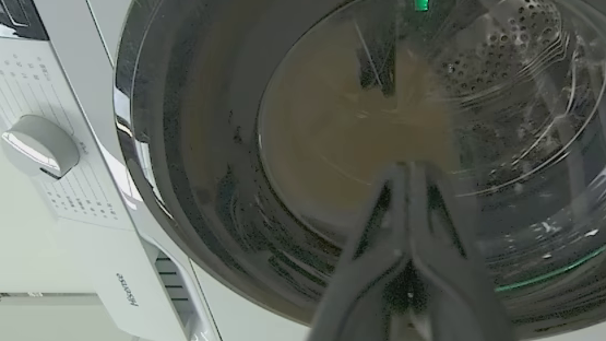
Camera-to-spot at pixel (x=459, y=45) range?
384 millimetres
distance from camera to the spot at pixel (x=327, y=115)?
440 millimetres
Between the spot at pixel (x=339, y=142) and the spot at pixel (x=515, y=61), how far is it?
161 millimetres
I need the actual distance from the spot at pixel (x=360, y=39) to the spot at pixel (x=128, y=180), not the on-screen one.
260 millimetres
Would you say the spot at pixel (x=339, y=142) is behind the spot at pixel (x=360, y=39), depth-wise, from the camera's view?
Yep
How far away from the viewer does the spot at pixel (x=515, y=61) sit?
387 millimetres
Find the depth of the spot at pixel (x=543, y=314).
507 millimetres
